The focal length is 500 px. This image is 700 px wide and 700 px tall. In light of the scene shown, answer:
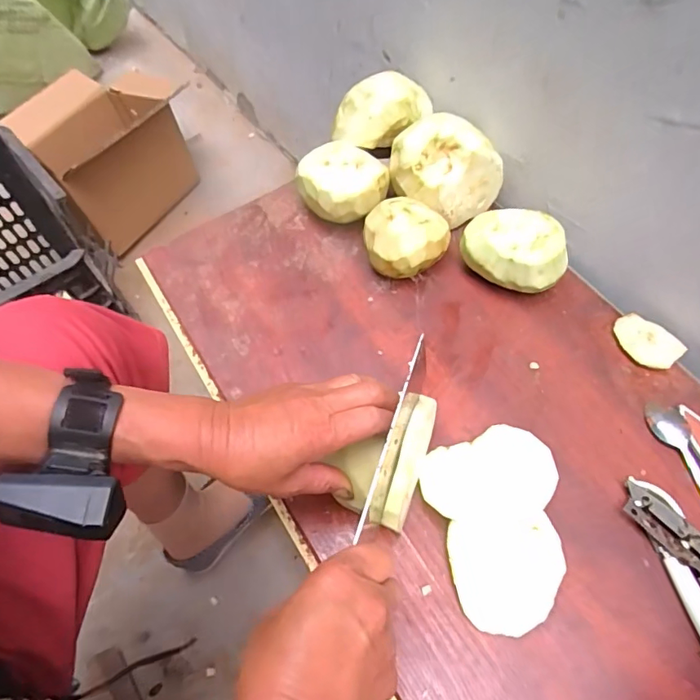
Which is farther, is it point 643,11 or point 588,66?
point 588,66

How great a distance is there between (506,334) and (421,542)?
0.735 feet

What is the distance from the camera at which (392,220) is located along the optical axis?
1.660 ft

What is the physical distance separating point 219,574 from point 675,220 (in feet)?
2.220

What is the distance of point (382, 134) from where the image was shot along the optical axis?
0.569m

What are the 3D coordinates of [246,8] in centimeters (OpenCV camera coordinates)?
(-18.3, -60.6, 87.9)

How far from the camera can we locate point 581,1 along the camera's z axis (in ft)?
1.342

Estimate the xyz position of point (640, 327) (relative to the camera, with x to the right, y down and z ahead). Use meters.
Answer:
(0.291, -0.022, 0.496)

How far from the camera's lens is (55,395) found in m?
0.309

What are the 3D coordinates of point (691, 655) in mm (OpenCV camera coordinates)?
(262, 234, 379)

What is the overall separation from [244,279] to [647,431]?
0.442 metres

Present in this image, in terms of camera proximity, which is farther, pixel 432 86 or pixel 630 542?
pixel 432 86

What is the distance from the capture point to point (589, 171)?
48.8 cm

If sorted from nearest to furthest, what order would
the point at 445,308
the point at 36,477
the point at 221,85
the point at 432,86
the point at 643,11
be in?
1. the point at 36,477
2. the point at 643,11
3. the point at 445,308
4. the point at 432,86
5. the point at 221,85

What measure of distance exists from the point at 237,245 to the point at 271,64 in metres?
0.523

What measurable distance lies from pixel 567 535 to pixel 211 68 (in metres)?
1.234

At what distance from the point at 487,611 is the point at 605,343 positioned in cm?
28.4

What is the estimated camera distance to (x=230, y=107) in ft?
3.806

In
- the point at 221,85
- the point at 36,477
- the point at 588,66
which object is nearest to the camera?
the point at 36,477

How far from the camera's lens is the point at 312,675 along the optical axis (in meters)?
0.229

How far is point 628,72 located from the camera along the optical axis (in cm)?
40.5

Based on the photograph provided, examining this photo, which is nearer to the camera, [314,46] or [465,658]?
[465,658]

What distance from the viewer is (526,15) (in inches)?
18.04
